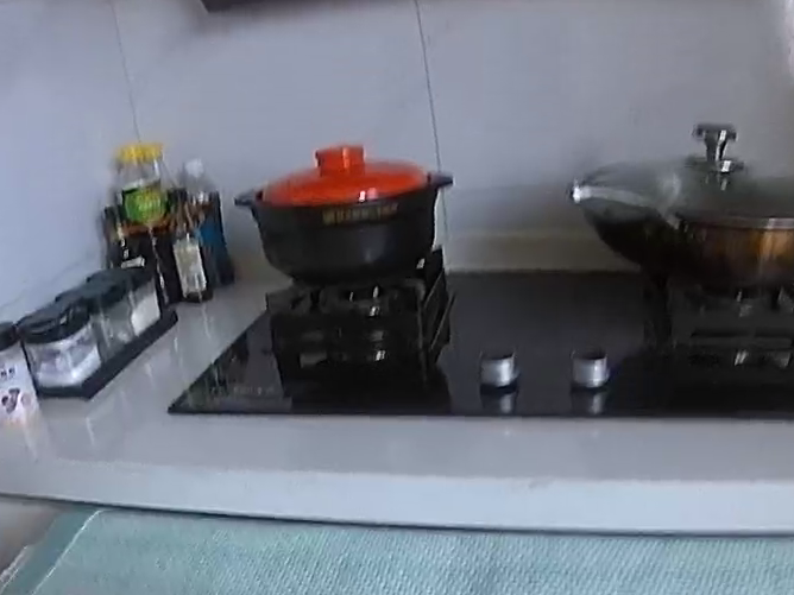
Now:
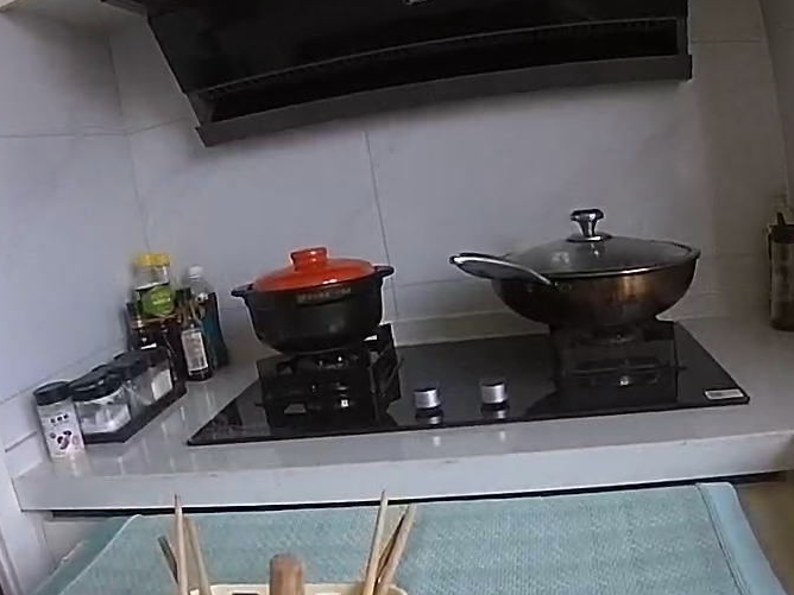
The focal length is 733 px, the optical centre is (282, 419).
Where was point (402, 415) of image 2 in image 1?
[460, 383]
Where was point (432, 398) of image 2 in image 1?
[505, 372]
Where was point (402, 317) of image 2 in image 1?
[454, 234]
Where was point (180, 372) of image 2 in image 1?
[171, 293]
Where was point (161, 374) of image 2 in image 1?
[145, 300]
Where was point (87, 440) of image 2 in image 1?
[43, 395]
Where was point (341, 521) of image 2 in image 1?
[376, 559]
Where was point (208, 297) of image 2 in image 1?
[209, 199]
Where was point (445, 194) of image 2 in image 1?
[514, 85]
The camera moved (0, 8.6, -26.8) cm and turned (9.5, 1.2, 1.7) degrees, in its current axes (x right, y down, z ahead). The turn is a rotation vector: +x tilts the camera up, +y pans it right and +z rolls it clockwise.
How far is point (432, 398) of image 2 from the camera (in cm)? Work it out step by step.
In image 1: (505, 372)
Lens distortion: small
Without the rotation = (505, 372) rotated by (-9.5, -1.2, -1.7) degrees = (489, 487)
Shift in y = 487 − 398 = 89 px
Pixels from centre = 487 − 419 = 68 px
Depth = (focal length × move down − pixels from centre × move ahead) / shift = (733 × 8.6 − 68 × (-26.8)) / 89 = (6303.8 − (-1822.4)) / 89 = 8126.2 / 89 = 91.3 cm
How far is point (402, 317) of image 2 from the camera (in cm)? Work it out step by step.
In image 1: (454, 234)
Lens distortion: too large to triangulate
Depth by eye ≈ 134.7 cm
